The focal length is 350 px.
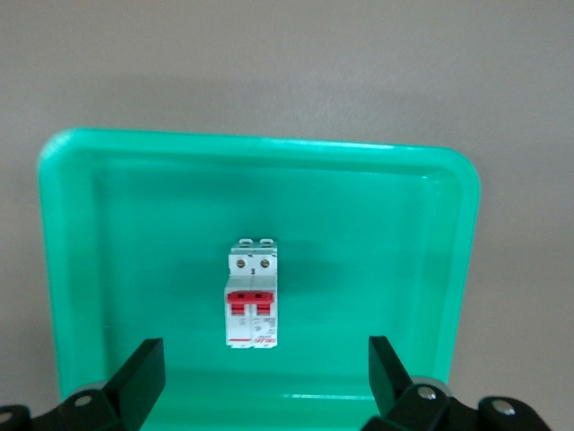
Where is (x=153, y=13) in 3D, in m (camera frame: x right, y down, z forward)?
(-0.100, -0.151, 0.255)

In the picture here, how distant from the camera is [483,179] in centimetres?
28.7

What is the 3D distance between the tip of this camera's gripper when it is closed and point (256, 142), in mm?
143

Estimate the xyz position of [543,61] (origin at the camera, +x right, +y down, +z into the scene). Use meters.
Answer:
(0.198, -0.121, 0.268)

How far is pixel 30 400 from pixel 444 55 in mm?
472

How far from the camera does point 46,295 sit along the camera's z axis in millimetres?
302

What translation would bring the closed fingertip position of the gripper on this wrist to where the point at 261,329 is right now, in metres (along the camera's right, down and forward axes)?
(-0.008, 0.019, 0.077)

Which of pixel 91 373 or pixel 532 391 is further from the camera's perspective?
pixel 532 391

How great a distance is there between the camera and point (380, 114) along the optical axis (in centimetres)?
27.5

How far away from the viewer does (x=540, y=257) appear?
30.3 centimetres

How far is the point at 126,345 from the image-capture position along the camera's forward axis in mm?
315

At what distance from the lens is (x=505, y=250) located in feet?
0.986

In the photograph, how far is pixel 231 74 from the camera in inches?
10.46

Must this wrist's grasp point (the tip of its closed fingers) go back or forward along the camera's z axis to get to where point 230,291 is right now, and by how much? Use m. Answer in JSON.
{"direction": "forward", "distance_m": 0.071}

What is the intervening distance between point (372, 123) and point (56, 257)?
26.9cm

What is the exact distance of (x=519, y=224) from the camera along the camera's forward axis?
11.65 inches

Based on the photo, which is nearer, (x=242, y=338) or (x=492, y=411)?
(x=492, y=411)

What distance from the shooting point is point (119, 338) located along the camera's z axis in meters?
0.313

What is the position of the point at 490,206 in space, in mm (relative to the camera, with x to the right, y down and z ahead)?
(170, -9, 292)

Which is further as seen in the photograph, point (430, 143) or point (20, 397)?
point (20, 397)

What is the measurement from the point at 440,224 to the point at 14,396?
0.415m

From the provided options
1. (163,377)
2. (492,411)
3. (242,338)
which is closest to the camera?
(492,411)

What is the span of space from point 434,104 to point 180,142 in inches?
7.78

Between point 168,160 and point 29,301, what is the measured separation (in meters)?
0.180

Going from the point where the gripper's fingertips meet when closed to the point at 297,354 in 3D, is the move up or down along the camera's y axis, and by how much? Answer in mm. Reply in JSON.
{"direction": "down", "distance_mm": 67}

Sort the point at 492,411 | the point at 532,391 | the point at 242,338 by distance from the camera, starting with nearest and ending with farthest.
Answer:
the point at 492,411 → the point at 242,338 → the point at 532,391

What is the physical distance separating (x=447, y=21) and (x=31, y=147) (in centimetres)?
33.8
